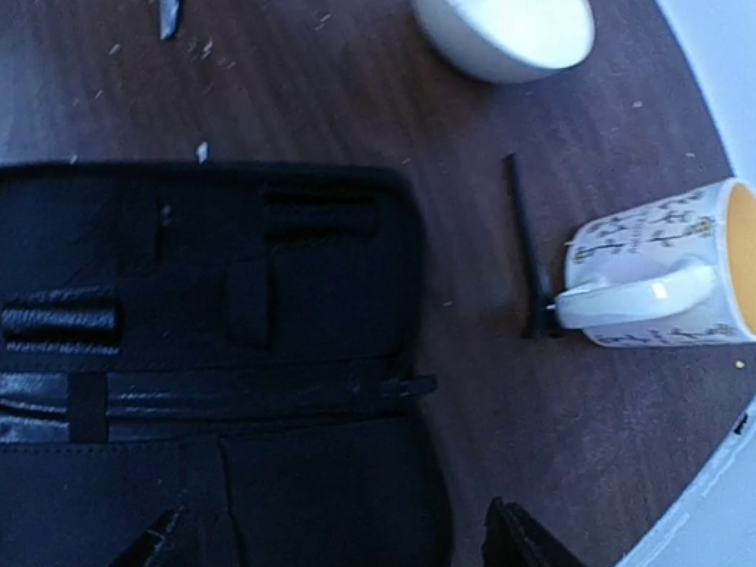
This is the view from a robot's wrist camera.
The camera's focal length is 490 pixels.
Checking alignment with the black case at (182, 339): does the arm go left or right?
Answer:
left
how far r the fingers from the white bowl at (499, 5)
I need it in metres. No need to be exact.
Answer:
0.26
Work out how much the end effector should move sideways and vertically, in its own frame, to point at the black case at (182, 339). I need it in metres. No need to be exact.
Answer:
0.07 to the left and 0.02 down
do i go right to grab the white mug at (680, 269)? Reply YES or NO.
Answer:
YES
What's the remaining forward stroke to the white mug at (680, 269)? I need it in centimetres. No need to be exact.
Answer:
11
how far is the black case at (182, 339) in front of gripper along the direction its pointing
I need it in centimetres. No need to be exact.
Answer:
11
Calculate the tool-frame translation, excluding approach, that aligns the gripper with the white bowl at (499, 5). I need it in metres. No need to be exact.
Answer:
0.09 to the right and 0.13 up
